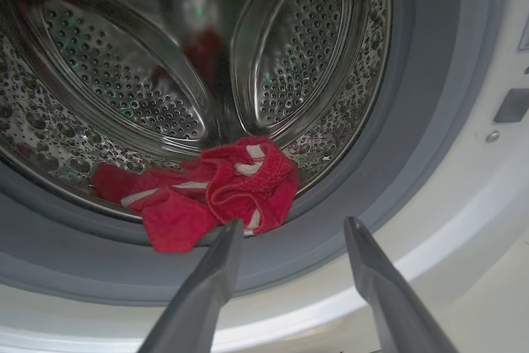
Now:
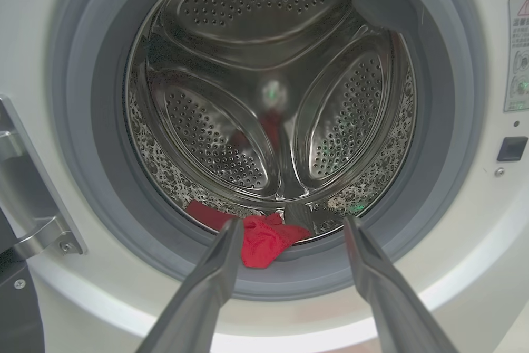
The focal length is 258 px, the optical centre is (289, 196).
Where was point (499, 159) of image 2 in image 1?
[496, 120]
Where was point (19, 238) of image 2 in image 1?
out of view
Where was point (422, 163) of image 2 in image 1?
[394, 122]
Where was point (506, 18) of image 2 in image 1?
out of view
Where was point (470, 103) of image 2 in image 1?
[479, 33]
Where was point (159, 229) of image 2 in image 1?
[19, 233]
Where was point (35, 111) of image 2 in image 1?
out of view
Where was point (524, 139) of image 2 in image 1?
out of view
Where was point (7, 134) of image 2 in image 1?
out of view
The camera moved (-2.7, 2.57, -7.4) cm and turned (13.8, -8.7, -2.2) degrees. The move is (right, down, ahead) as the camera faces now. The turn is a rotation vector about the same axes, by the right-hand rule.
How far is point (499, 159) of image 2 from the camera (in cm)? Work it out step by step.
In image 1: (496, 120)
Lens distortion: too large to triangulate
Depth by eye ≈ 21.6 cm
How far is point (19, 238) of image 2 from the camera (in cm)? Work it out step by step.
In image 1: out of view, so can't triangulate
Depth by eye ≈ 18.7 cm
